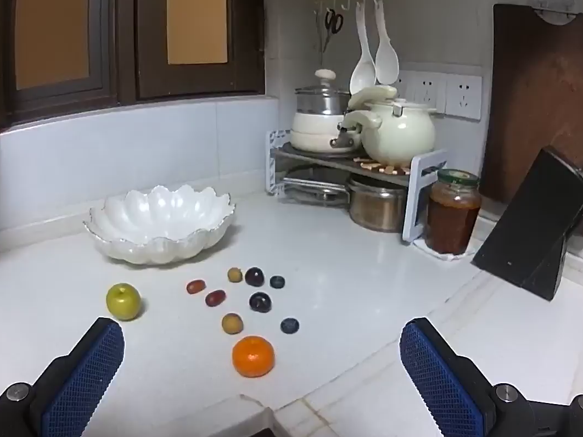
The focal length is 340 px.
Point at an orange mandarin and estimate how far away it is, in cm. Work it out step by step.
Position in the image: (253, 356)
Endpoints: (231, 357), (275, 357)
Apparent span = 275 - 231 = 44 px
Real span: about 4.5 cm
Depth = focal length * real span / apparent span = 340 * 4.5 / 44 = 34.8 cm
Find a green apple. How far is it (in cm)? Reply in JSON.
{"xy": [123, 301], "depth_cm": 39.6}
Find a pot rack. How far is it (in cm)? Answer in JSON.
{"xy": [344, 166], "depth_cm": 67.0}
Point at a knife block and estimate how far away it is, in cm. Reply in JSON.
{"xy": [542, 219], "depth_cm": 39.6}
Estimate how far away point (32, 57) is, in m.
0.616
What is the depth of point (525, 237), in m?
0.426
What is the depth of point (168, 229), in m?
0.674
